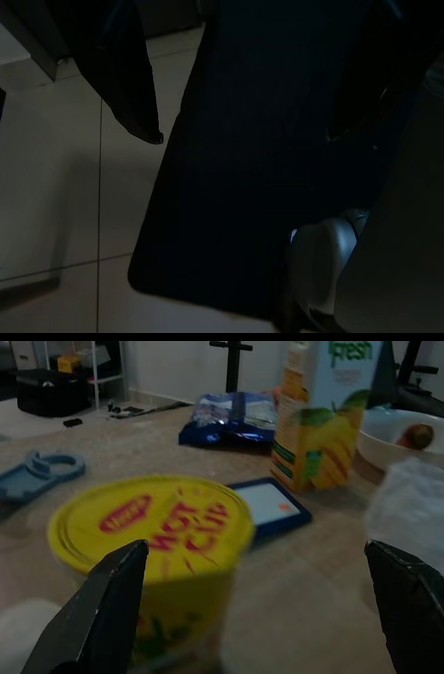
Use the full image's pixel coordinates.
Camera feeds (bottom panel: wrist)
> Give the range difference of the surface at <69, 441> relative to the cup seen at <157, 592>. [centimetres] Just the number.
38.0
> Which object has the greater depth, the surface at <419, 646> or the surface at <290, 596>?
surface at <290, 596>
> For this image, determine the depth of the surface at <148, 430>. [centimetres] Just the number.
56.7
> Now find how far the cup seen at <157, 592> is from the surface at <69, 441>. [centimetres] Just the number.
44.4
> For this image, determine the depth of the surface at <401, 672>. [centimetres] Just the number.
8.5
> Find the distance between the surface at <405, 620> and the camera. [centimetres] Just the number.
8.4
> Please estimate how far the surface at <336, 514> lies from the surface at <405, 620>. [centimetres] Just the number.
30.3
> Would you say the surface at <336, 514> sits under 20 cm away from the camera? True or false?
false
